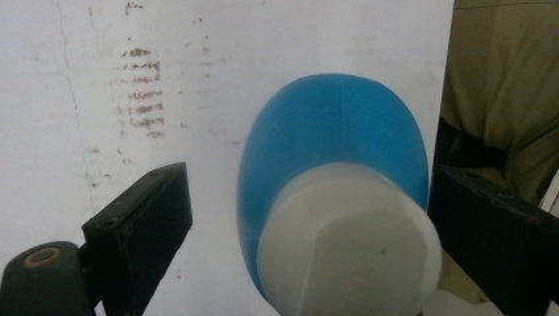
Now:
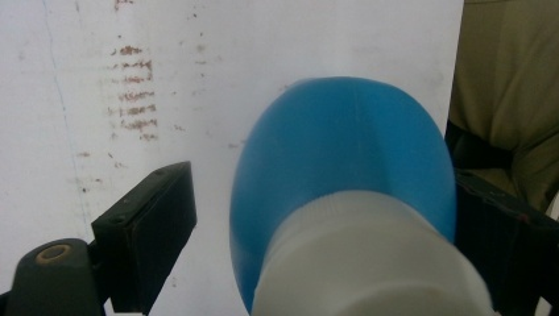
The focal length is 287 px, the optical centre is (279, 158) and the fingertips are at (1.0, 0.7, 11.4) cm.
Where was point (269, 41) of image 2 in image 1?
[270, 44]
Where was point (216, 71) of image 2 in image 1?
[221, 72]
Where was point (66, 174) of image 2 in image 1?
[77, 169]
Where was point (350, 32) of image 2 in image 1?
[346, 35]
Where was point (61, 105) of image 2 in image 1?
[73, 104]
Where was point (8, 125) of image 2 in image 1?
[23, 123]
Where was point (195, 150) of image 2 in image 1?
[200, 147]
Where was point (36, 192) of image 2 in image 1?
[47, 187]
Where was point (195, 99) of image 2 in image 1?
[200, 98]
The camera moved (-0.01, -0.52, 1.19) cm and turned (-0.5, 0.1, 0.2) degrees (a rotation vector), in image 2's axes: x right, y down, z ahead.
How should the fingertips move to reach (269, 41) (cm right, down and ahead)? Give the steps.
Same point in image 1: (270, 44)
Lens distortion: small
With the camera's turn undone = (270, 44) rotated by (0.5, -0.1, -0.2) degrees = (269, 41)
Disparity in x = 269 - 269 = 0 px, too small to triangulate
Depth ~ 21.0 cm
Right of the camera = (x - centre x) * depth / focal length = (269 - 279) * 21.0 / 287 = -0.7 cm
Down from the camera = (y - centre y) * depth / focal length = (41 - 158) * 21.0 / 287 = -8.6 cm
From the fingertips = (right, down, depth) - fingertips = (-0.7, -8.6, 21.0) - (1.0, 0.7, 11.4) = (-1.7, -9.3, 9.6) cm
Between the fingers? no
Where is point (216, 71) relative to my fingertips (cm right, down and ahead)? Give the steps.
Same point in image 1: (221, 72)
Lens distortion: small
With the camera's turn undone = (221, 72) rotated by (0.5, -0.1, -0.2) degrees = (220, 69)
Disparity in x = 220 - 216 = 4 px, too small to triangulate
Depth ~ 21.6 cm
Right of the camera = (x - centre x) * depth / focal length = (216 - 279) * 21.6 / 287 = -4.7 cm
Down from the camera = (y - centre y) * depth / focal length = (71 - 158) * 21.6 / 287 = -6.5 cm
From the fingertips = (right, down, depth) - fingertips = (-4.7, -6.5, 21.6) - (1.0, 0.7, 11.4) = (-5.7, -7.2, 10.2) cm
Between the fingers? no
